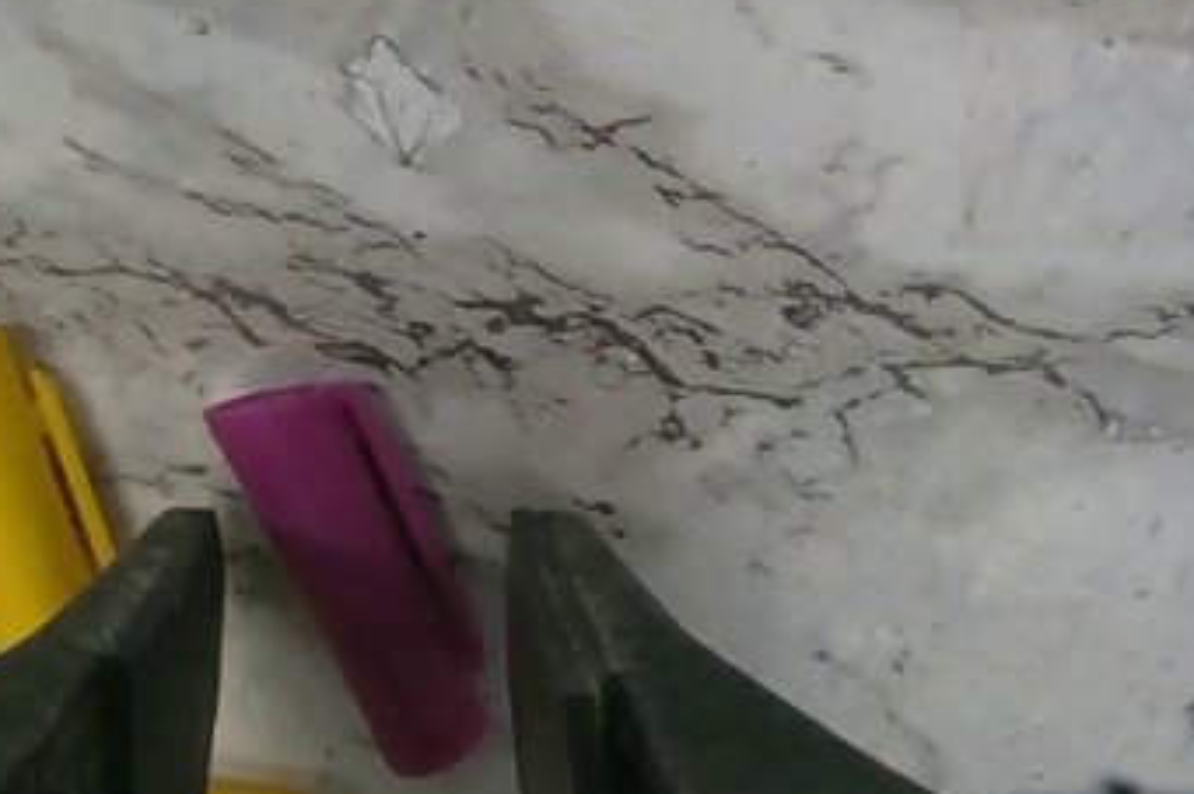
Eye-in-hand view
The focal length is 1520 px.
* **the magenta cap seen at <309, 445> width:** 0.015 m
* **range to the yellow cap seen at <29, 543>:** 0.149 m
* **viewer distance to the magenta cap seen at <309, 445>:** 0.144 m
